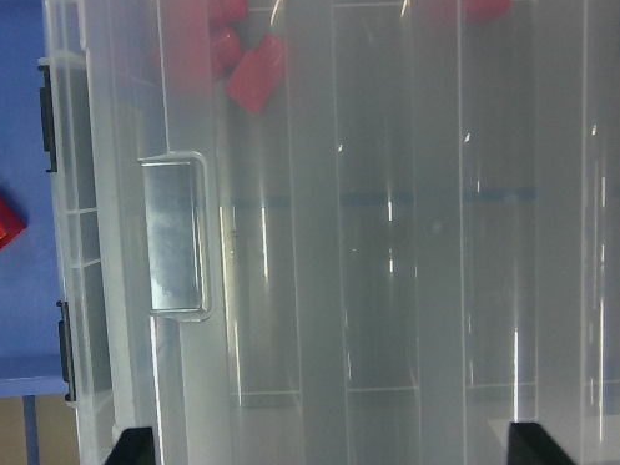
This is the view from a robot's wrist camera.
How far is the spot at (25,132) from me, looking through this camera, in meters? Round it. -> 0.44 meters.
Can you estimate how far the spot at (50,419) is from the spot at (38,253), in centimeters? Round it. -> 14 centimeters.
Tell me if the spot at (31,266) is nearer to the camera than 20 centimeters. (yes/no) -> No.
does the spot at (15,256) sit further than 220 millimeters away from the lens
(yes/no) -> Yes.
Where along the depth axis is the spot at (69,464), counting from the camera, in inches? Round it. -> 19 inches.
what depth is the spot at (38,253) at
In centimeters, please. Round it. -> 45 centimeters.
